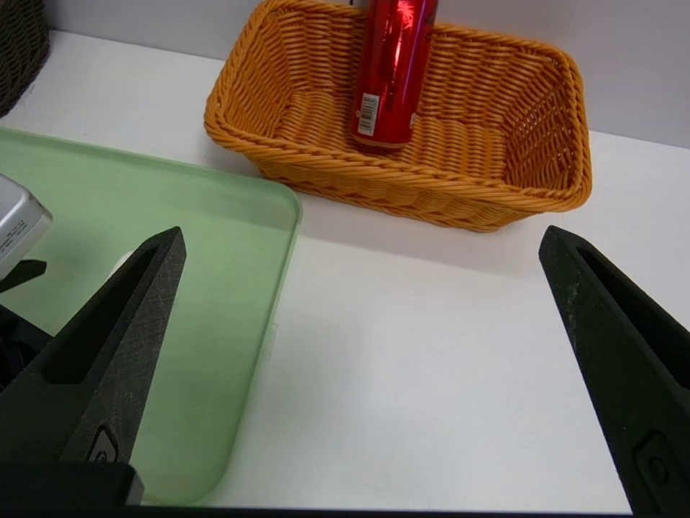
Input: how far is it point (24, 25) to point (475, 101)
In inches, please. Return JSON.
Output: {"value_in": 17.5}
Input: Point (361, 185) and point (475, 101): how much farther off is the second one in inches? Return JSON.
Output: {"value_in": 3.2}
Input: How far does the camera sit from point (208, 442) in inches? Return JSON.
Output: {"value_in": 12.2}
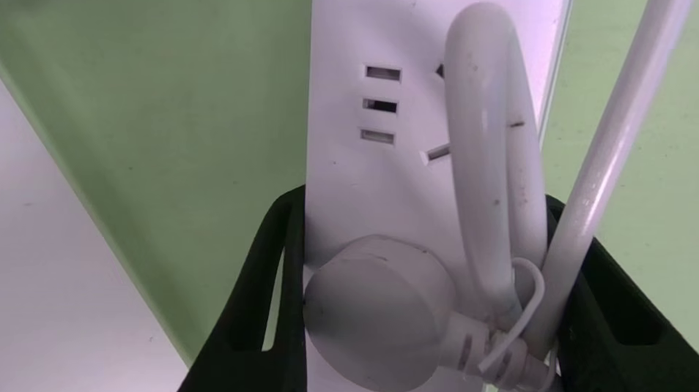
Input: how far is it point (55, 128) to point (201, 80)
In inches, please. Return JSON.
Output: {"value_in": 2.0}
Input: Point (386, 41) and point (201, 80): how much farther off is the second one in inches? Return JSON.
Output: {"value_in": 1.7}
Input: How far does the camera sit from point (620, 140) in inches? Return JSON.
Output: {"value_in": 3.3}
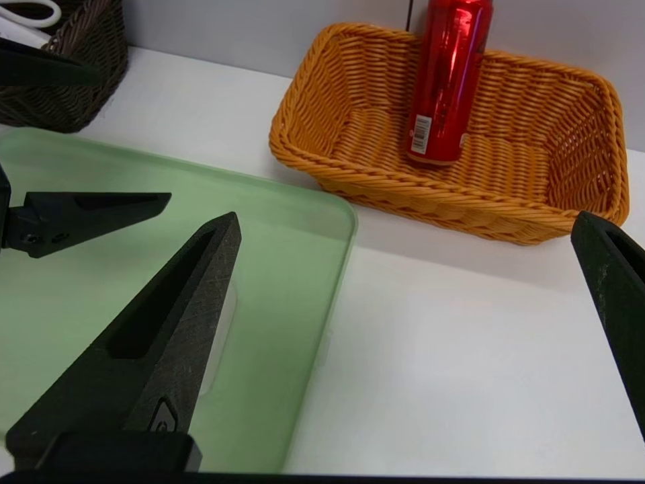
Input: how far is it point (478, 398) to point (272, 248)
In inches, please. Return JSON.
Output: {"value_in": 8.6}
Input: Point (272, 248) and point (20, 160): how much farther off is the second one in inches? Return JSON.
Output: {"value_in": 2.5}
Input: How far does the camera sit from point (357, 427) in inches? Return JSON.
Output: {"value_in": 12.7}
